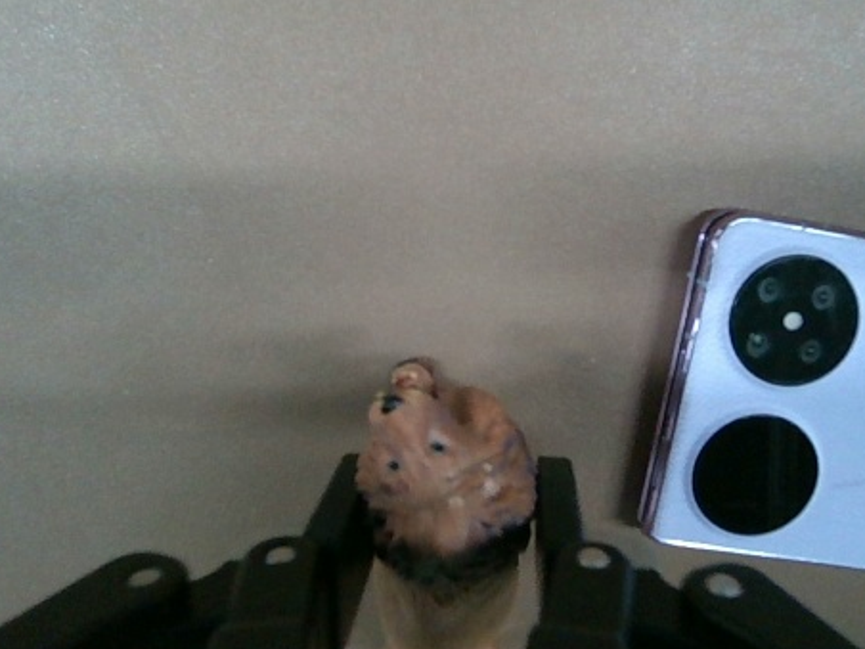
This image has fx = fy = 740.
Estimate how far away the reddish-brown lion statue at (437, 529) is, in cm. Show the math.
Real size ≈ 2.8 cm
Opposite edges: (372, 529), (531, 529)
Size in the image = 531 − 372 = 159 px
Distance = focal length × real size ÷ size in the image = 740 × 2.8 ÷ 159 = 13.0 cm
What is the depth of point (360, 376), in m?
0.19
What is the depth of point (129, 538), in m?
0.19
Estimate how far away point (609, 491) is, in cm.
19.4
